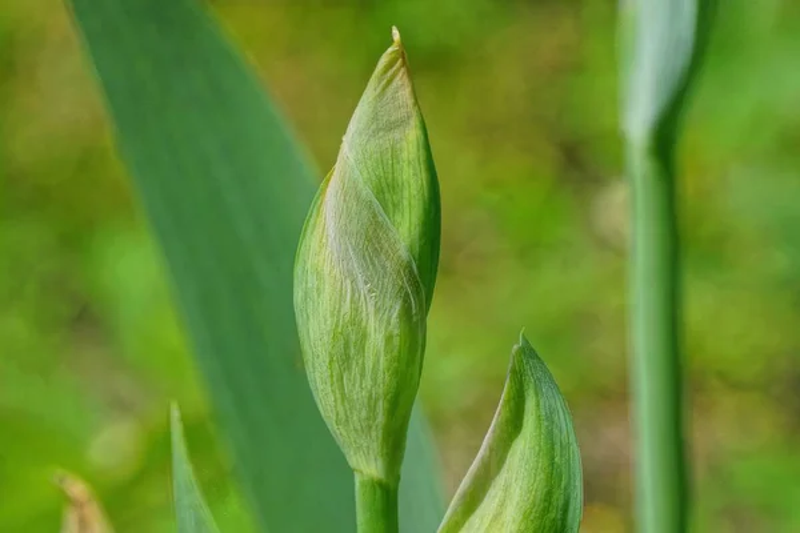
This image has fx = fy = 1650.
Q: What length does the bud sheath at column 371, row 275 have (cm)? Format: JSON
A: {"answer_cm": 6.0}
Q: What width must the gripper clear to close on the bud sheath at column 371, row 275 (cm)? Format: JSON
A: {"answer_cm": 1.9}
